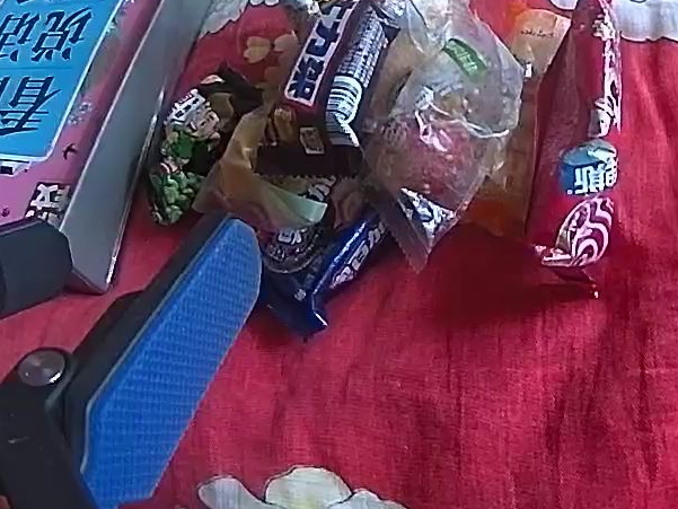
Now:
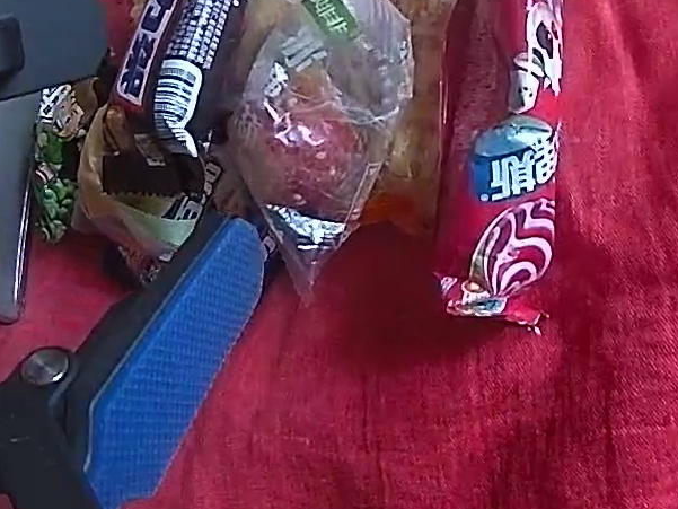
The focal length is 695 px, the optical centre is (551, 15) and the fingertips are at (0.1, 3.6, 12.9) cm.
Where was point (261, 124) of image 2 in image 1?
[409, 129]
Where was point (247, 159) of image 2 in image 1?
[391, 156]
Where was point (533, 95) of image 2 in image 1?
[606, 126]
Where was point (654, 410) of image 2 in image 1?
[676, 354]
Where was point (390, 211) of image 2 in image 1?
[481, 215]
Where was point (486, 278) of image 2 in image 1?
[568, 245]
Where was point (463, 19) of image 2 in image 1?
[552, 78]
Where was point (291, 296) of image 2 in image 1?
[397, 268]
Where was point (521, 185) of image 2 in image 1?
[596, 186]
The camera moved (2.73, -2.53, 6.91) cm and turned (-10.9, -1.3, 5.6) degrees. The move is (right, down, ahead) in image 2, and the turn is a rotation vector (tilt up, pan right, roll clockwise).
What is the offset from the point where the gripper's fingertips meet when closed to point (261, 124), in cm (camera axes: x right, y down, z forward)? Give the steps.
Same point in image 1: (409, 129)
Lens distortion: too large to triangulate
Estimated depth ≈ 14.4 cm
Right of the camera ≈ -6.5 cm
Down from the camera ≈ 2.4 cm
Offset = (right, down, depth) - fingertips = (-6.5, 2.4, 14.4) - (0.1, 3.6, 12.9) = (-6.6, -1.2, 1.5) cm
Between the fingers? no
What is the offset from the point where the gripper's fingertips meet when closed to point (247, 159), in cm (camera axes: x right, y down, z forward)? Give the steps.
Same point in image 1: (391, 156)
Lens distortion: too large to triangulate
Estimated depth ≈ 14.6 cm
Right of the camera ≈ -7.0 cm
Down from the camera ≈ 3.3 cm
Offset = (right, down, depth) - fingertips = (-7.0, 3.3, 14.6) - (0.1, 3.6, 12.9) = (-7.1, -0.3, 1.7) cm
Between the fingers? no
